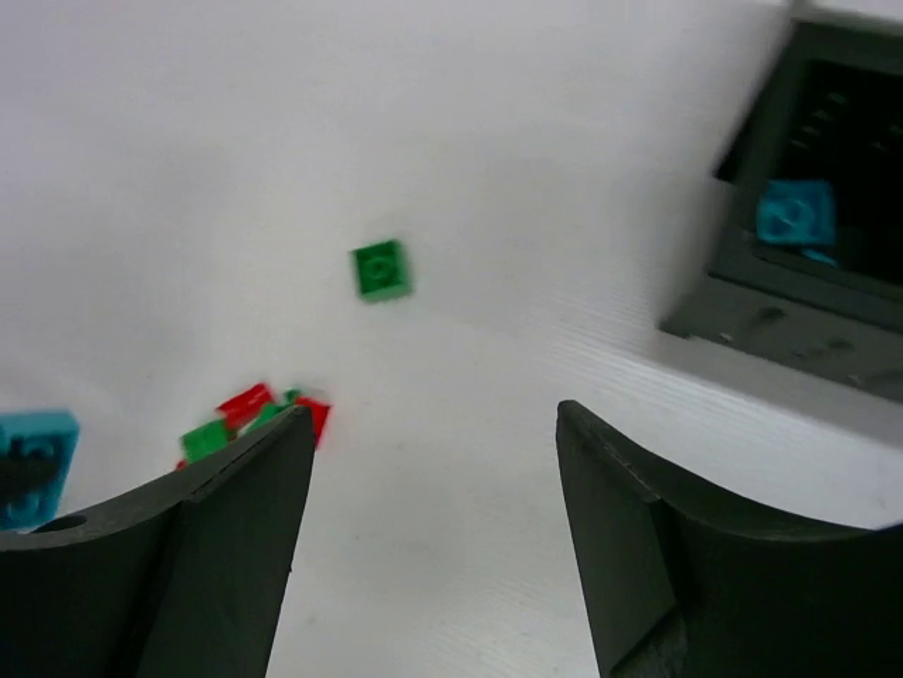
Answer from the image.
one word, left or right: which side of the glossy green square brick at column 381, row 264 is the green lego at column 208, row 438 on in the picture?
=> left
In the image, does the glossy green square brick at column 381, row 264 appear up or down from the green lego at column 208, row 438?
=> up
